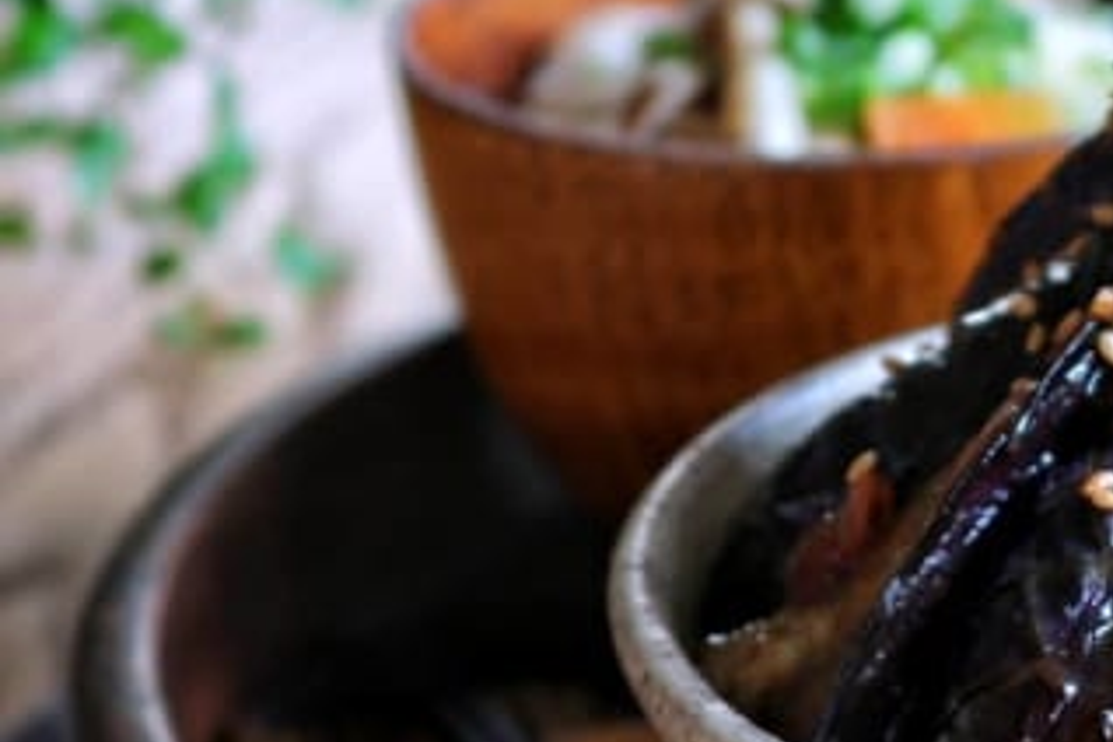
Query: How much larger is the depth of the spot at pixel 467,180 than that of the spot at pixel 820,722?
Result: About 145 millimetres further away.
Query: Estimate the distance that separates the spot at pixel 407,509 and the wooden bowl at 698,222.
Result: I get 98 millimetres.
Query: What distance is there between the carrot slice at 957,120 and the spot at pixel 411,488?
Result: Just about 107 millimetres.
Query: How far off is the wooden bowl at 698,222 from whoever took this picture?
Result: Estimated at 579 millimetres.
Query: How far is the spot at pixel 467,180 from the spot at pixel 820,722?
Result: The distance is about 171 millimetres.
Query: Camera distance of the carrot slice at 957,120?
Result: That's 622 millimetres.
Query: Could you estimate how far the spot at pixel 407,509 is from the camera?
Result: 652 millimetres, roughly.
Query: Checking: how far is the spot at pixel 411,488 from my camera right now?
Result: Around 654 millimetres.
